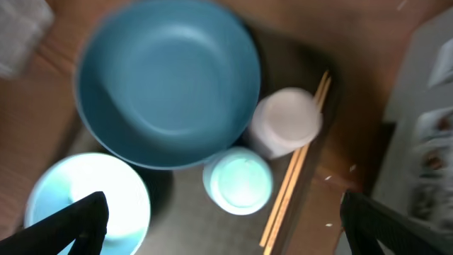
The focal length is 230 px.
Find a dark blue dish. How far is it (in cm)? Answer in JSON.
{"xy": [166, 84], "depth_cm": 30.1}
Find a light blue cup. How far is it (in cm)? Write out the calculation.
Pixel: (238, 180)
Endpoints: (217, 159), (263, 205)
Size in pixels = √((263 − 217)² + (205 − 159)²) = 65 px
Physical size ≈ 6.0 cm
Depth = focal length × physical size ÷ size in pixels = 230 × 6.0 ÷ 65 = 21.2 cm
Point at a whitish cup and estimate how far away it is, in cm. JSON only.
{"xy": [287, 121], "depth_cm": 21.9}
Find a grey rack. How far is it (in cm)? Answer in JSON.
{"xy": [432, 127], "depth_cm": 24.5}
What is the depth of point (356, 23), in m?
0.335
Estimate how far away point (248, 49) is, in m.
0.269
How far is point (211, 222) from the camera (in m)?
0.283
